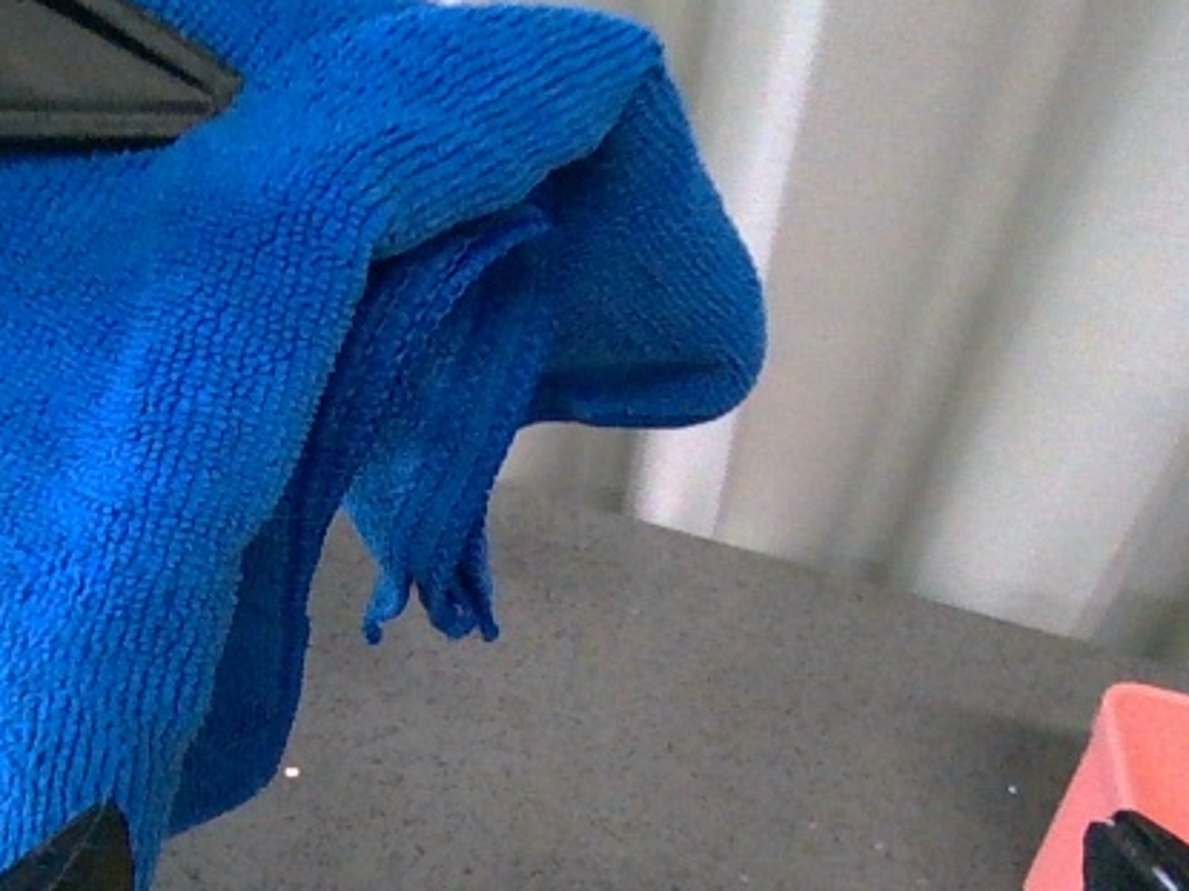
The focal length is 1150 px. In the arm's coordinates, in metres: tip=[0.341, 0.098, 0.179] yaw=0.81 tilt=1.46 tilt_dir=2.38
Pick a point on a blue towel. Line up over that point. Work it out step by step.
Blue towel: at (448, 233)
Going straight down, the gripper lands: below the picture
Gap right in the picture ≈ -0.016 m
Gap up in the picture ≈ 0.083 m
Picture right, in the arm's axes = (cos(yaw), sin(yaw)) = (cos(0.81), sin(0.81)) = (0.689, 0.724)
Picture up, in the arm's axes = (-sin(yaw), cos(yaw)) = (-0.724, 0.689)
Move = gap right * picture right + gap up * picture up = -0.016 * (0.689, 0.724) + 0.083 * (-0.724, 0.689) = (-0.071, 0.046) m
New position = tip + move = (0.341, 0.098) + (-0.071, 0.046) = (0.270, 0.144) m
Distance to move = sqrt((-0.071)^2 + 0.046^2) = 0.085 m
Lined up before the move (within 0.02 m)? 0.085 >= 0.02, so no
